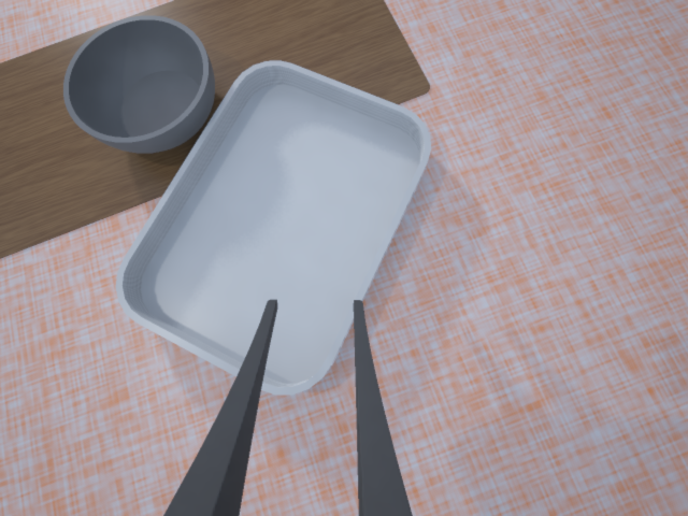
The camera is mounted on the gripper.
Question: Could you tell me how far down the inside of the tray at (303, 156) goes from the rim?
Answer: 2.5 cm

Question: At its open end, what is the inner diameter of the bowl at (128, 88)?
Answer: 11.8 cm

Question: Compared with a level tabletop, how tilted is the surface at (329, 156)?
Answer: 0°

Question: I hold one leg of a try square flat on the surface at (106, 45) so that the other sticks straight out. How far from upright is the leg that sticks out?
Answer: 83°

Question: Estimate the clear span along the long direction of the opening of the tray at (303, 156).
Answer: 24.7 cm

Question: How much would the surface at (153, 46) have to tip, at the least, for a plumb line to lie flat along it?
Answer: 26°

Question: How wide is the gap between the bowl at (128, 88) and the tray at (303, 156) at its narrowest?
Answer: 0.7 cm

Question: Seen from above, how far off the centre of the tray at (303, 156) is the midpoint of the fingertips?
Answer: 10.3 cm

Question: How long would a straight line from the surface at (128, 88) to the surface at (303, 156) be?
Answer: 19.2 cm

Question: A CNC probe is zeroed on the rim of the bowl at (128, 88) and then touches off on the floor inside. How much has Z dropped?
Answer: 4.1 cm

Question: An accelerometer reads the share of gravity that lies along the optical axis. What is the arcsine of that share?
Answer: 77°

